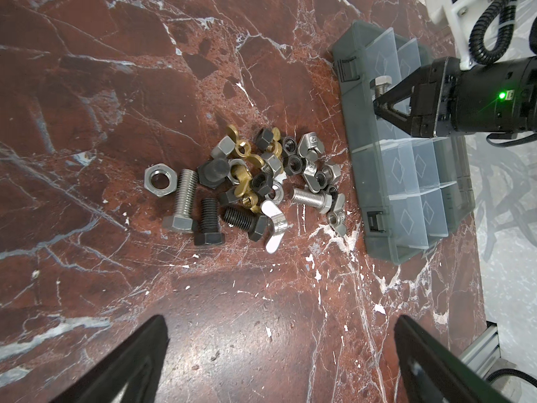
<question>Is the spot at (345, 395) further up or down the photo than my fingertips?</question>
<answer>down</answer>
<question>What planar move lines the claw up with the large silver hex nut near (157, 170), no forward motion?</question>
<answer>0.101 m left; 0.026 m up</answer>
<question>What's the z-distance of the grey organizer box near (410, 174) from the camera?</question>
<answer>approx. 0.322 m</answer>
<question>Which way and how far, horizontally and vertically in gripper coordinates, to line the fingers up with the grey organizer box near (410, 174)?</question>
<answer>0.183 m right; 0.025 m down</answer>
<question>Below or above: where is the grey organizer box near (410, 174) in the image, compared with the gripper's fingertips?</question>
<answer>above</answer>
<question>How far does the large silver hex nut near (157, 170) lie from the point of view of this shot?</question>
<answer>approx. 0.184 m</answer>
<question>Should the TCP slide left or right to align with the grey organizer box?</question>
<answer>right</answer>
